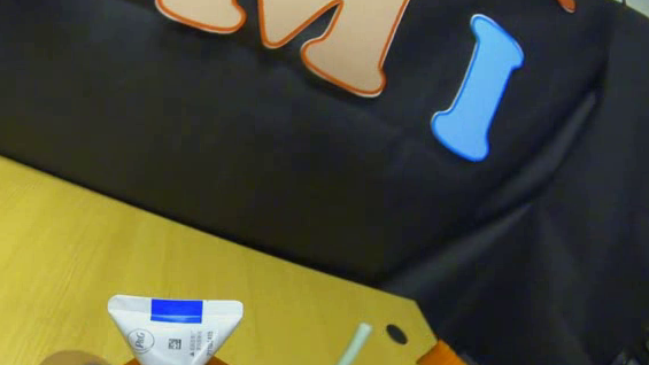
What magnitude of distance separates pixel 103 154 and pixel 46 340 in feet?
1.070

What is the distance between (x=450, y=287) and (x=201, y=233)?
0.645 m

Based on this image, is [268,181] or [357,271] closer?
[268,181]

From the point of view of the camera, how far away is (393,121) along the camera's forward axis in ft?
1.902

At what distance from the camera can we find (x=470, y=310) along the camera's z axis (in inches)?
36.53

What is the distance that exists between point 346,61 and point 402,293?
593mm

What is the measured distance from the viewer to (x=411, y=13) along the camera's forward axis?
504mm

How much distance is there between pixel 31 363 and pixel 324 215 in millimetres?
508

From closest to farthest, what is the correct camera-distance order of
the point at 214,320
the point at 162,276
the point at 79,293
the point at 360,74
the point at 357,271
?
the point at 214,320 < the point at 79,293 < the point at 162,276 < the point at 360,74 < the point at 357,271

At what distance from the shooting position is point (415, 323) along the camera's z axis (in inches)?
28.42

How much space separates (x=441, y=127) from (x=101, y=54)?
21.38 inches

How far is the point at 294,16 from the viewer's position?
0.453 meters

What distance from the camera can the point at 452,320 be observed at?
93.6 centimetres

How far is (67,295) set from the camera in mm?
292

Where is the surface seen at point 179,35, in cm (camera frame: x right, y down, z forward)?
(-16.9, -22.1, 41.5)

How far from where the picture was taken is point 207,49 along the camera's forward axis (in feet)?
1.436

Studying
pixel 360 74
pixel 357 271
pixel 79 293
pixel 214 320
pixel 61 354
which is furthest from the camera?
pixel 357 271

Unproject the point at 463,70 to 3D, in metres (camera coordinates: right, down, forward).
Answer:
(0.256, -0.210, 0.579)

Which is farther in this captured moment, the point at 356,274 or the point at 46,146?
the point at 356,274

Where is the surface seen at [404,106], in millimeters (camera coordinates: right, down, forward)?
(136, -135, 573)

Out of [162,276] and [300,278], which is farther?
[300,278]

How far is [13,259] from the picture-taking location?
27.8 cm

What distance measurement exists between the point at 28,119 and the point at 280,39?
1.262ft
